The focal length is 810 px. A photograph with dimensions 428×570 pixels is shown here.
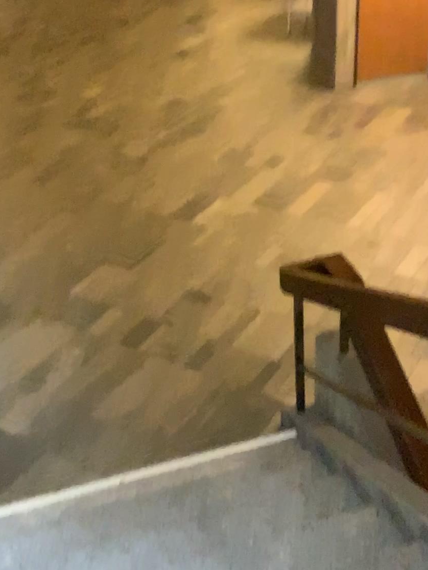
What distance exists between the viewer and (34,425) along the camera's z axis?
4.45 metres

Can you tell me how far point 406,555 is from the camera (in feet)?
8.89

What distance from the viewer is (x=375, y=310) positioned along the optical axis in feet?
8.94

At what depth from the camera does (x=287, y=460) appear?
3.79 metres

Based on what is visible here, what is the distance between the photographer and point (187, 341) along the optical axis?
498 cm

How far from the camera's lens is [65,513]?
362 cm

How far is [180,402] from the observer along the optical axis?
4.50 m

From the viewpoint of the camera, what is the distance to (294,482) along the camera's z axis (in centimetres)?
350

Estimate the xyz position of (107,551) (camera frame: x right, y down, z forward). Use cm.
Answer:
(-42, 105, 316)

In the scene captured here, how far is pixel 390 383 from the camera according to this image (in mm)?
3220
